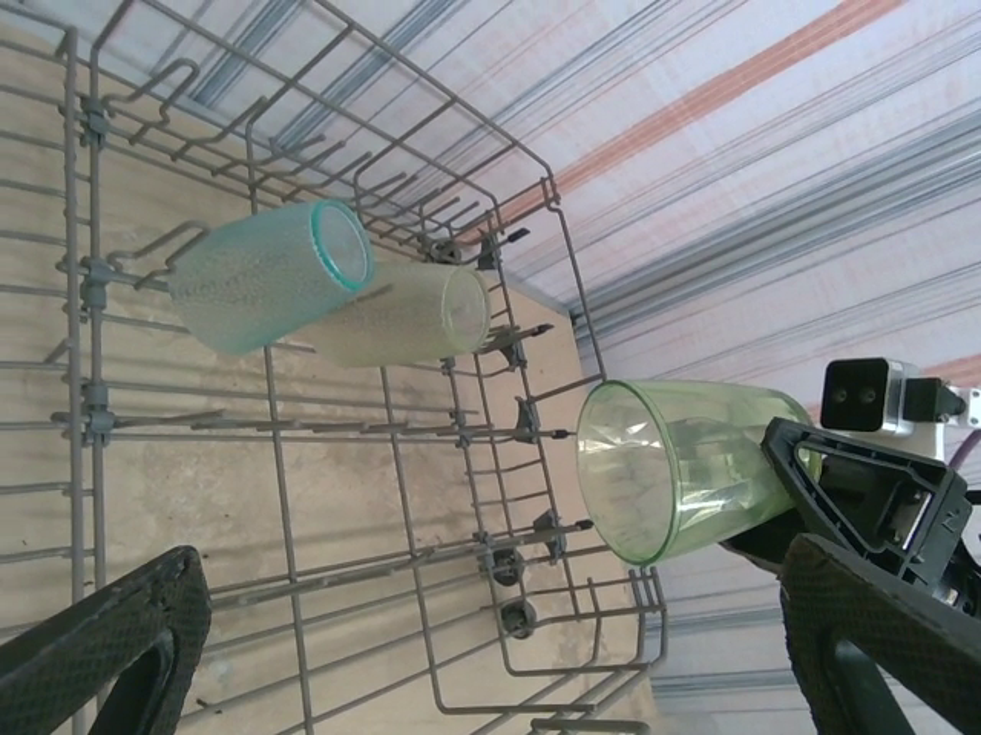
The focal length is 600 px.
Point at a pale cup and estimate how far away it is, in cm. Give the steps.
Location: (406, 314)
Endpoints: (393, 262), (393, 365)
Span in pixels = 365 - 262 = 103 px
Physical span ≈ 7.2 cm
Distance from the camera = focal length × physical span / span in pixels = 600 × 7.2 / 103 = 41.9 cm
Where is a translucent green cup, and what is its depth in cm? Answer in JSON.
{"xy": [675, 467], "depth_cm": 23.2}
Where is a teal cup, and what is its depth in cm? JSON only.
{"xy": [261, 276], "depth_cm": 32.4}
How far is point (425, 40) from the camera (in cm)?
49.4
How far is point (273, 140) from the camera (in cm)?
55.6
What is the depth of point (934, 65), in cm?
59.9
